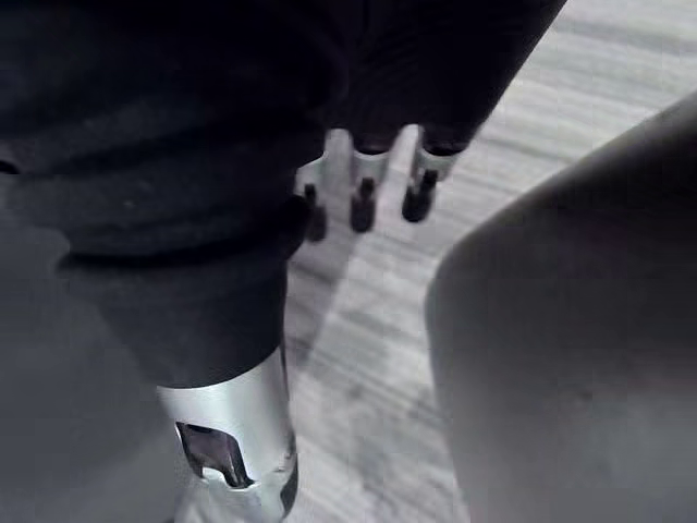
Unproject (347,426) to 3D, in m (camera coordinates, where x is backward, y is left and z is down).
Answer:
(-0.620, -0.014, 0.284)

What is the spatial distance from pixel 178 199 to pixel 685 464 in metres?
0.20

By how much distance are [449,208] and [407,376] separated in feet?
1.04

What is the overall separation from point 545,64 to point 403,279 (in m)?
0.46

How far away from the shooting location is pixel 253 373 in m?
0.07

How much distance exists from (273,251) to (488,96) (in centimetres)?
8.1

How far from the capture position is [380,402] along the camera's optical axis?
1.990 feet

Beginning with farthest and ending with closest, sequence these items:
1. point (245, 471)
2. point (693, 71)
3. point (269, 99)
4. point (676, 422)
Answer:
point (693, 71), point (676, 422), point (245, 471), point (269, 99)

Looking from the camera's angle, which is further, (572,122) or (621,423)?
(572,122)

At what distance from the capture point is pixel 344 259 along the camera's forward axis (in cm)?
66.3

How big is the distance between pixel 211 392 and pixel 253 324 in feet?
0.05

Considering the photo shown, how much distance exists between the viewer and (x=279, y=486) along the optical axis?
8.4 centimetres

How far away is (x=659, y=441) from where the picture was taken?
133 millimetres

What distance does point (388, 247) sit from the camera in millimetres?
639

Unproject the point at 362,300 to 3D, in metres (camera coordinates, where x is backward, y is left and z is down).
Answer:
(-0.641, -0.042, 0.049)

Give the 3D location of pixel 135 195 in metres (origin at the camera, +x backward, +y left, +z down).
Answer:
(-0.045, 0.028, -0.011)

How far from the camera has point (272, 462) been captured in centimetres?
8.1

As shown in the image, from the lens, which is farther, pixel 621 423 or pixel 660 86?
pixel 660 86

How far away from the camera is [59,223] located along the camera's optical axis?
4.7 cm

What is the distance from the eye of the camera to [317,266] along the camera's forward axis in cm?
67.8

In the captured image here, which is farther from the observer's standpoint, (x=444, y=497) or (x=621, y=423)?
(x=444, y=497)

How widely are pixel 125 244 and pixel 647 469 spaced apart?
0.659 feet

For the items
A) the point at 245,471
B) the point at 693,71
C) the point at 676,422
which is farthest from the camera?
the point at 693,71
